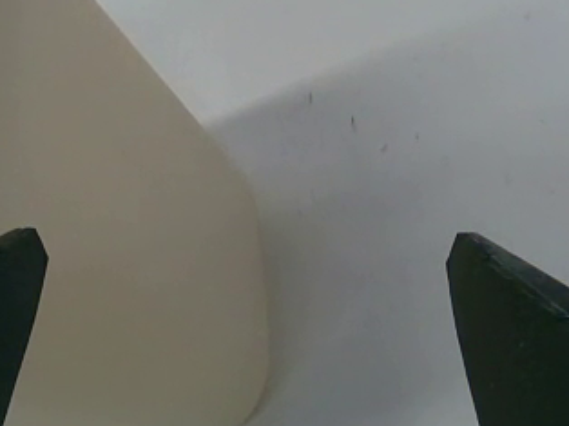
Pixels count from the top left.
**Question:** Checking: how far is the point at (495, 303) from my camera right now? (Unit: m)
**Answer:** 0.121 m.

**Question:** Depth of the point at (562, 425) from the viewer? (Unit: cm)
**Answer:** 9.4 cm.

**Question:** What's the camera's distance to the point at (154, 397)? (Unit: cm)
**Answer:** 29.8 cm.

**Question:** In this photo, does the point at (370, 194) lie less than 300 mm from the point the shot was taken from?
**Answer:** No.

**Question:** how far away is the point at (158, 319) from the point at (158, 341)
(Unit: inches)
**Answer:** 0.4 in.

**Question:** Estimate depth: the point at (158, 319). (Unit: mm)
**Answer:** 283 mm.

